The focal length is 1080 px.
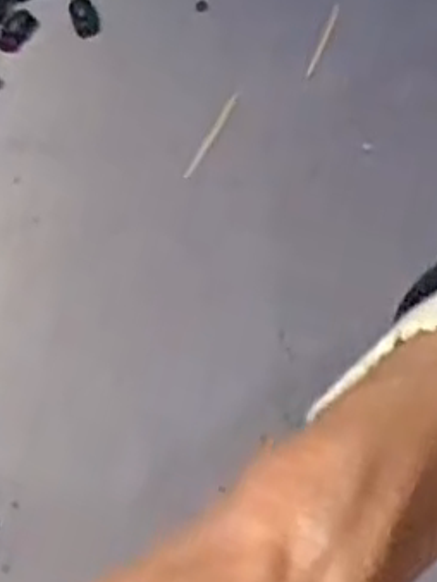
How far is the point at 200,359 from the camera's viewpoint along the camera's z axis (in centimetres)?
47.4

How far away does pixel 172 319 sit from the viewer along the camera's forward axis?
1.600 ft

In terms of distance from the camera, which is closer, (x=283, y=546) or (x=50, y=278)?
(x=283, y=546)

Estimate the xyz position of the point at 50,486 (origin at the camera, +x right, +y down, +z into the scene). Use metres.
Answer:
(-0.067, 0.077, 0.441)

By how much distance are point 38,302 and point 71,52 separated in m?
0.17

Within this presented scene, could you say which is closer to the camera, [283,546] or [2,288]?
[283,546]

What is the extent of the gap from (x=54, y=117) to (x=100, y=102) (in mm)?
26

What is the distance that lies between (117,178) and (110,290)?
0.229ft

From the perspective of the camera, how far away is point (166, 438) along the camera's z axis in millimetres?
449

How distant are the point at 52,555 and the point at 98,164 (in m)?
0.20

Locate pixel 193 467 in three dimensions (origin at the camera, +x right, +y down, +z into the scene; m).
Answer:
(-0.010, 0.069, 0.441)

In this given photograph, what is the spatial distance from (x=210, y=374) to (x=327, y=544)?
11.39 inches

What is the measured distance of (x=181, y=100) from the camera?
1.840 feet

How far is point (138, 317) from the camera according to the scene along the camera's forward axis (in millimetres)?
488

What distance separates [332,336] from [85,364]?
0.11 m

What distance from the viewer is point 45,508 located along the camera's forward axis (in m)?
0.44

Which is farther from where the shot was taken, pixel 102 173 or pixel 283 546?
pixel 102 173

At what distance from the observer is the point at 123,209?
52.4 cm

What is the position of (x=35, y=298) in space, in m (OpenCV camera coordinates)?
(-0.083, 0.003, 0.493)

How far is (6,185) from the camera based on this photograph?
53.8 cm

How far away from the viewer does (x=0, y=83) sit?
578 millimetres
